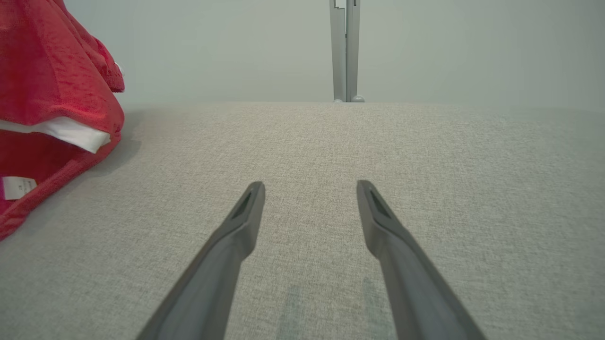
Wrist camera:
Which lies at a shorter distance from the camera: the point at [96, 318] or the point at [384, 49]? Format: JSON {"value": "point at [96, 318]"}
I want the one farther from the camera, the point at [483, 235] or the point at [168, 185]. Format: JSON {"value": "point at [168, 185]"}
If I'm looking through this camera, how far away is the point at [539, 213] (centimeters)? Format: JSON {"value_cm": 16.1}
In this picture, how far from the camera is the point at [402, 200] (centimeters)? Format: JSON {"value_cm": 18.0}
